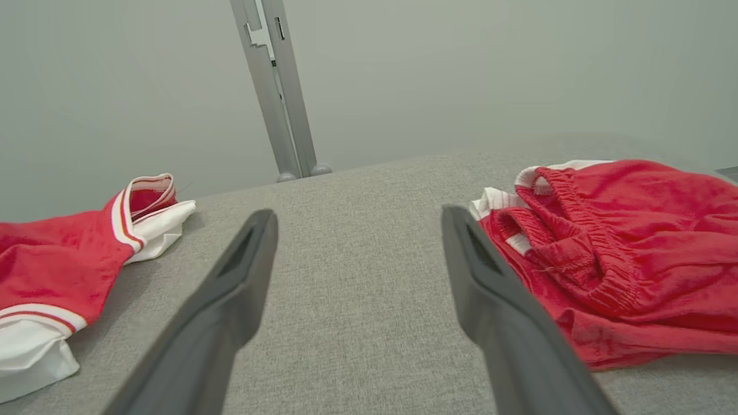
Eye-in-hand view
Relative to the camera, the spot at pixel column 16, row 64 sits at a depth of 59.7 cm.
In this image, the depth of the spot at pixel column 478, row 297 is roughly 8.4 cm.
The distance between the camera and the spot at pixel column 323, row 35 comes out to 65.4 cm.
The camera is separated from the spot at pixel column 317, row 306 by 27.1 cm.
